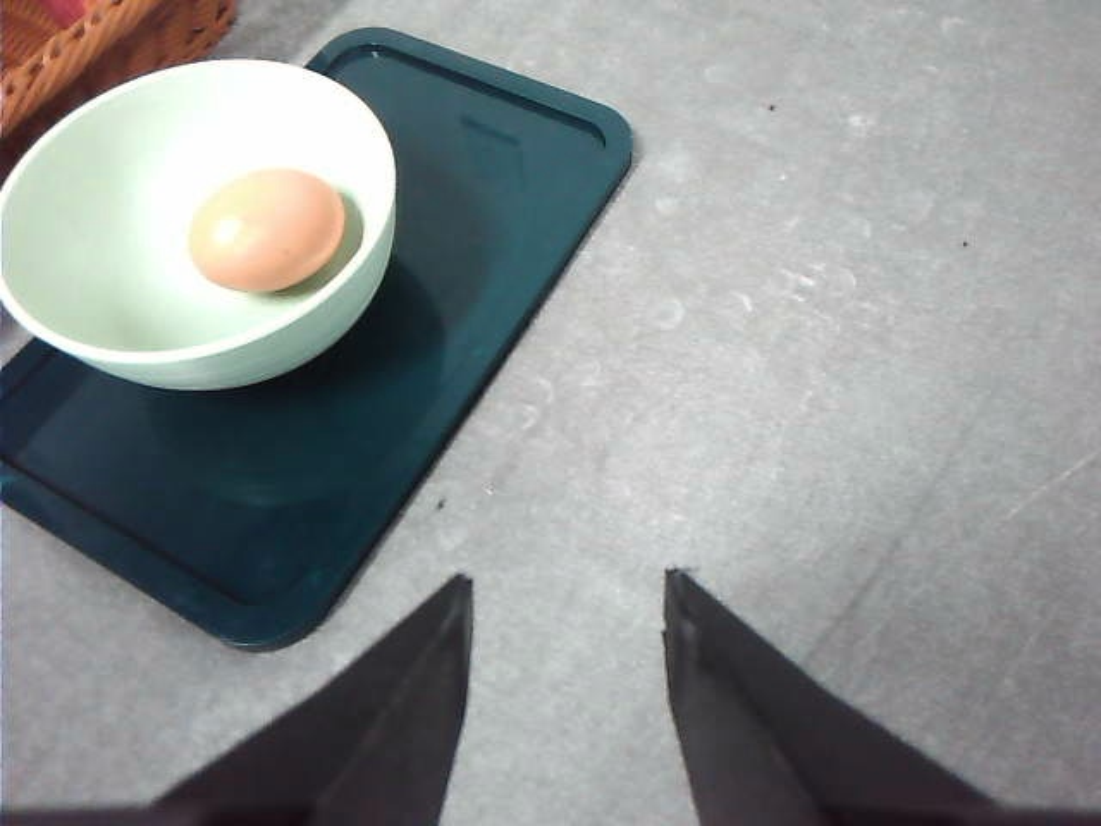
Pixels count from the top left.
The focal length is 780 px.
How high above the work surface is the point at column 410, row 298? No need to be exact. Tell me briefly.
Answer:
Its height is 0 cm.
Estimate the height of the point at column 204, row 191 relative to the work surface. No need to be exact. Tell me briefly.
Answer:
It's 3 cm up.
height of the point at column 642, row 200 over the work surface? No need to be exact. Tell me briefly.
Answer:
Its height is 0 cm.
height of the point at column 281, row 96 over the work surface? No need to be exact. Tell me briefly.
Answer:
It's 5 cm up.
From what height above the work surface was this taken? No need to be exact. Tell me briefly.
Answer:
It's 26 cm up.
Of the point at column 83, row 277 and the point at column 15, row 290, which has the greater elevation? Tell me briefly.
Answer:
It's the point at column 15, row 290.
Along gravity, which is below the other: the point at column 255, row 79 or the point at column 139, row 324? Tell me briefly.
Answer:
It's the point at column 139, row 324.
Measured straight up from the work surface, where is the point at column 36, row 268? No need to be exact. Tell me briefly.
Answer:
Its height is 6 cm.
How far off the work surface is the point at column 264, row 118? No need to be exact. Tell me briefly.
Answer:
It's 5 cm up.
